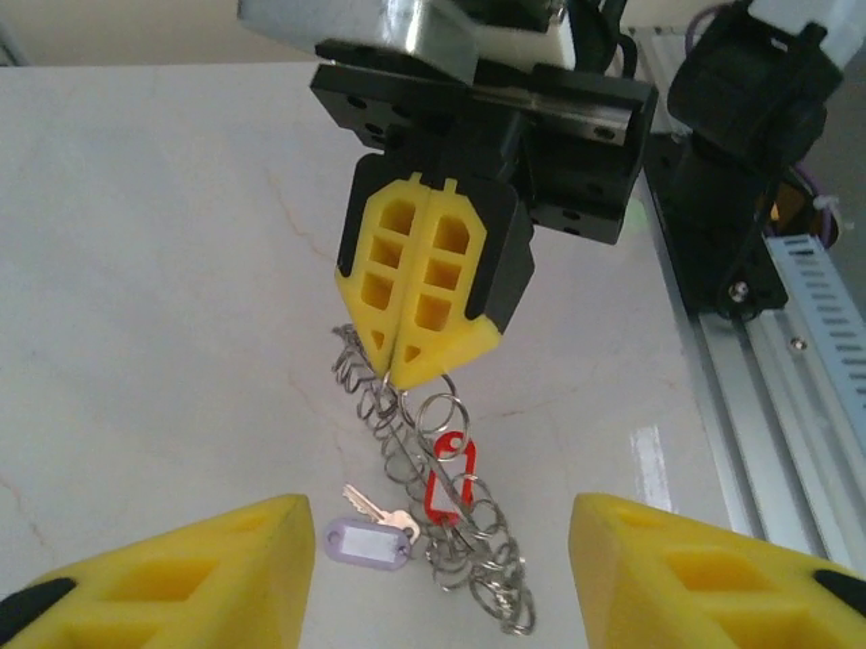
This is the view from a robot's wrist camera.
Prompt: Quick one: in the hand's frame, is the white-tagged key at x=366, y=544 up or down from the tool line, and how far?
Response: Down: 6.4 inches

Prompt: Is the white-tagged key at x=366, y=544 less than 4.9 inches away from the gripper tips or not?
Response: No

